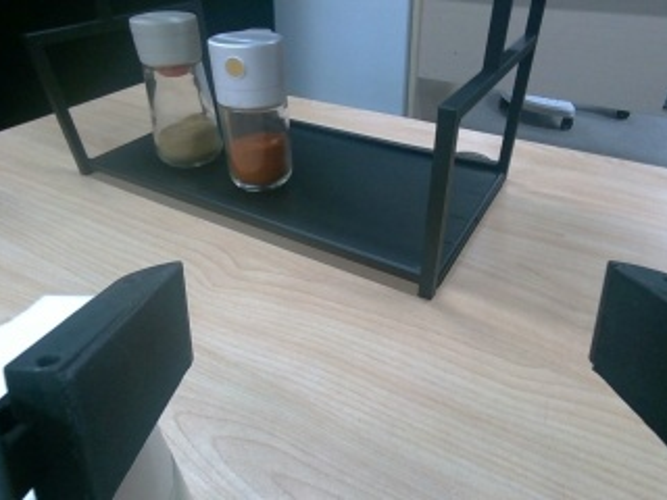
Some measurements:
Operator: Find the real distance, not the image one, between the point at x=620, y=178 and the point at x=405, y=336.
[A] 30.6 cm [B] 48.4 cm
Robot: [A] 30.6 cm
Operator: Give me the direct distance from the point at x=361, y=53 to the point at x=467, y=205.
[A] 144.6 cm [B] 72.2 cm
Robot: [A] 144.6 cm
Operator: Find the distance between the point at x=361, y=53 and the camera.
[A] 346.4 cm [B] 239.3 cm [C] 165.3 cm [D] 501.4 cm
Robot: [C] 165.3 cm
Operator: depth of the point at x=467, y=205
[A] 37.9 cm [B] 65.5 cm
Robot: [A] 37.9 cm
